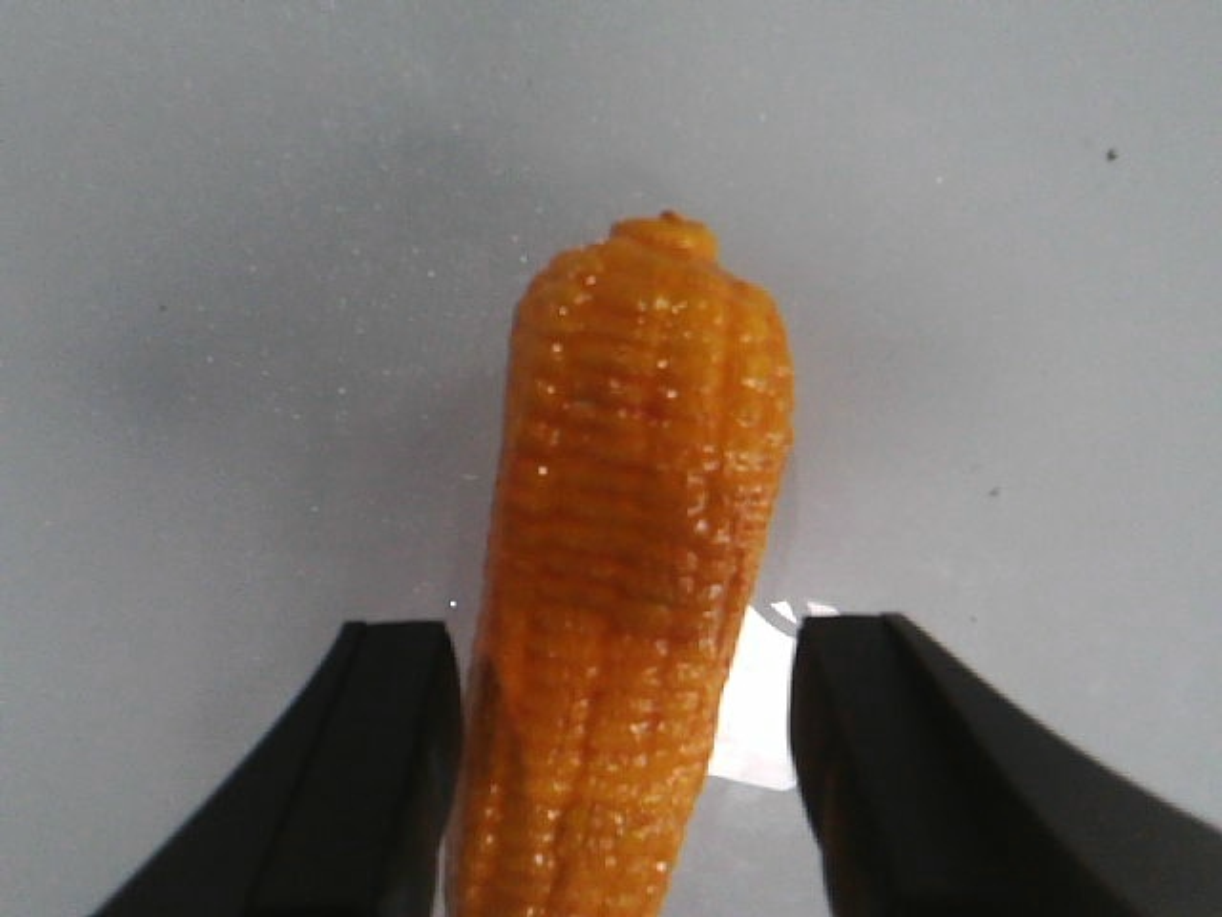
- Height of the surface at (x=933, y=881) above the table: 10.3cm
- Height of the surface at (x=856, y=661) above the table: 7.6cm
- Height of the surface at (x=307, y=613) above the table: 0.0cm
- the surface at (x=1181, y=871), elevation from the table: 11.2cm
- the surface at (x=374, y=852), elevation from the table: 10.4cm
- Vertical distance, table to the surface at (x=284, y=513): 0.0cm
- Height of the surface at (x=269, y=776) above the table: 9.6cm
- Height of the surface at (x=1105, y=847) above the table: 10.9cm
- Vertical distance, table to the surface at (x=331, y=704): 8.6cm
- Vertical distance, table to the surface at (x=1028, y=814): 10.4cm
